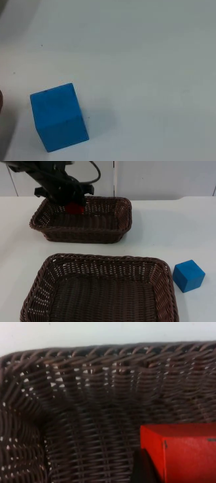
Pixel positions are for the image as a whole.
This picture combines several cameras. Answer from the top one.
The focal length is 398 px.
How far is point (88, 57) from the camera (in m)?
0.54
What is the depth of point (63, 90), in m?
0.44
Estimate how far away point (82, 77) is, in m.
0.51
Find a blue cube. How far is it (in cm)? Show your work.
Pixel: (59, 115)
Endpoints: (49, 88), (66, 146)
Apparent span = sqrt((66 - 49)**2 + (146 - 88)**2) = 60 px
Actual span ~ 6.8 cm
Depth = focal length * actual span / apparent span = 398 * 6.8 / 60 = 45.1 cm
